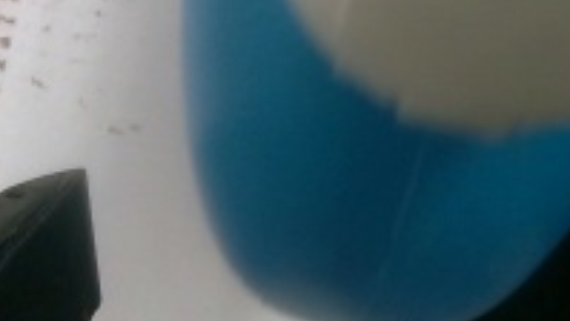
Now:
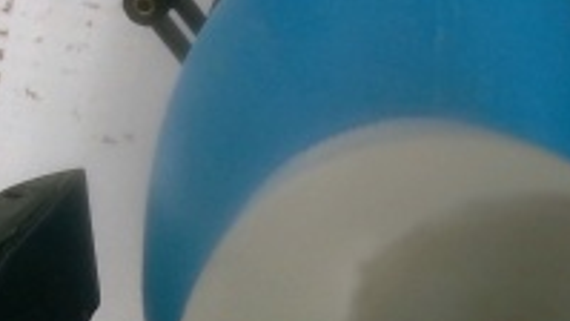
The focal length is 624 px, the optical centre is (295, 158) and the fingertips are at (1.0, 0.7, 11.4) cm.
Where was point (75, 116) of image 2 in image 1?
[81, 105]
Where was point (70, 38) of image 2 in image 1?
[78, 27]
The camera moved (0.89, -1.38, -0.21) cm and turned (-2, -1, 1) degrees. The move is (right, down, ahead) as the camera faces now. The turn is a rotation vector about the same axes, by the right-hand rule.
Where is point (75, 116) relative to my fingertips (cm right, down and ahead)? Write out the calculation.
Match in image 1: (81, 105)
Lens distortion: small
Without the rotation = (81, 105) rotated by (2, 1, -1) degrees = (91, 87)
Shift in y = 87 - 116 = -29 px
Pixels from centre = 87 - 158 = -71 px
Depth = (focal length * move down - pixels from centre * move ahead) / shift = (624 * (-1.38) - (-71) * (-0.21)) / (-29) = (-861.12 - 14.91) / (-29) = -876.03 / (-29) = 30.2 cm
Right of the camera = (x - centre x) * depth / focal length = (75 - 295) * 30.2 / 624 = -10.6 cm
Down from the camera = (y - centre y) * depth / focal length = (116 - 158) * 30.2 / 624 = -2.0 cm
From the fingertips = (right, down, depth) - fingertips = (-10.6, -2.0, 30.2) - (1.0, 0.7, 11.4) = (-11.6, -2.7, 18.8) cm
Between the fingers? no
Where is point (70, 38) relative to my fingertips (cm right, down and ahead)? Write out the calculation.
Match in image 1: (78, 27)
Lens distortion: small
Without the rotation = (78, 27) rotated by (2, 1, -1) degrees = (86, 9)
Shift in y = 9 - 38 = -29 px
Pixels from centre = 9 - 158 = -149 px
Depth = (focal length * move down - pixels from centre * move ahead) / shift = (624 * (-1.38) - (-149) * (-0.21)) / (-29) = (-861.12 - 31.29) / (-29) = -892.41 / (-29) = 30.8 cm
Right of the camera = (x - centre x) * depth / focal length = (70 - 295) * 30.8 / 624 = -11.1 cm
Down from the camera = (y - centre y) * depth / focal length = (38 - 158) * 30.8 / 624 = -5.9 cm
From the fingertips = (right, down, depth) - fingertips = (-11.1, -5.9, 30.8) - (1.0, 0.7, 11.4) = (-12.1, -6.6, 19.4) cm
Between the fingers? no
